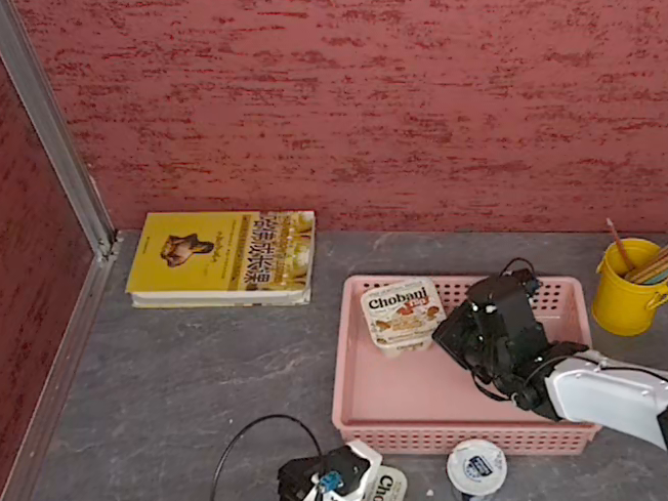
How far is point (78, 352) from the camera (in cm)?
112.4
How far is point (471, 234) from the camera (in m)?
1.253
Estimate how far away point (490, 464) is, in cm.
90.5
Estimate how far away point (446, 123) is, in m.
1.098
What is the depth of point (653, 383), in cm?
63.7
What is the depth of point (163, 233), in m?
1.193
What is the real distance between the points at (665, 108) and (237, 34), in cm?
61.0
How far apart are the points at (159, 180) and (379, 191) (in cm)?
35.5
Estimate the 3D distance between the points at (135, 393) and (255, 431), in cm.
55.3
